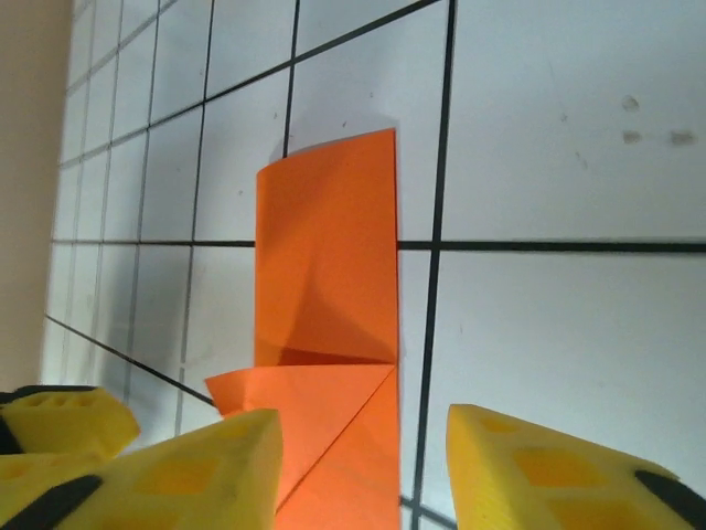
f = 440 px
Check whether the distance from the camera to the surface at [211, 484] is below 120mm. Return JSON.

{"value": true}

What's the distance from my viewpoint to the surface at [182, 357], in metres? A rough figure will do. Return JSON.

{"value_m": 0.30}

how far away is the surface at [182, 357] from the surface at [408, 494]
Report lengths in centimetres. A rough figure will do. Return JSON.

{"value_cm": 20}

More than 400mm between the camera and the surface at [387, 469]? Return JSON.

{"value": false}

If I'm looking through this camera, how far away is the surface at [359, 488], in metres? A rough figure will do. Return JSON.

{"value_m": 0.18}

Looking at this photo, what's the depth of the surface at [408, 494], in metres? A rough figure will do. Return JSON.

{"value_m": 0.17}

